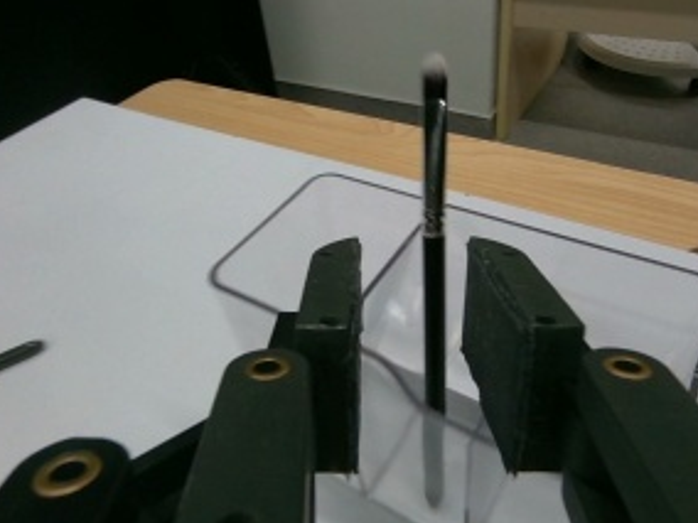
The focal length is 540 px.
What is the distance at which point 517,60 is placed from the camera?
1.372 meters

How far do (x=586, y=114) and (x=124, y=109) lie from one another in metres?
1.398

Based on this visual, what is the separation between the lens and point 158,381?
0.846 ft

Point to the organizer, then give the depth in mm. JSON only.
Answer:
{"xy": [696, 313], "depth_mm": 132}

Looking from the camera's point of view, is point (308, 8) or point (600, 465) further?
point (308, 8)

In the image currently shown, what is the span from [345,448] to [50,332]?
0.264 metres

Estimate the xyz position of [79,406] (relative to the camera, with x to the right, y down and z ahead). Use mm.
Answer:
(-125, 68, 253)

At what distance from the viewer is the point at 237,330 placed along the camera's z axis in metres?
0.169

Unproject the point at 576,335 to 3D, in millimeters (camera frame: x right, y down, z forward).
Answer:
(31, 10, 72)

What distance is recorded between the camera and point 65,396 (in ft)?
0.850

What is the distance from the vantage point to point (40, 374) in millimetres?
270

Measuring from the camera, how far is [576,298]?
156 mm

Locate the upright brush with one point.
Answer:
(433, 261)

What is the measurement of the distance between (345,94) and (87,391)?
1508 millimetres

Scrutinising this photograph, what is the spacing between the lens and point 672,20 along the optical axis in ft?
3.581

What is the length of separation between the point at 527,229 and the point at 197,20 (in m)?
1.423

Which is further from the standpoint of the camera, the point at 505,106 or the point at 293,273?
the point at 505,106

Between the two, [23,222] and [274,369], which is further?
[23,222]

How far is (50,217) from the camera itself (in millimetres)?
375
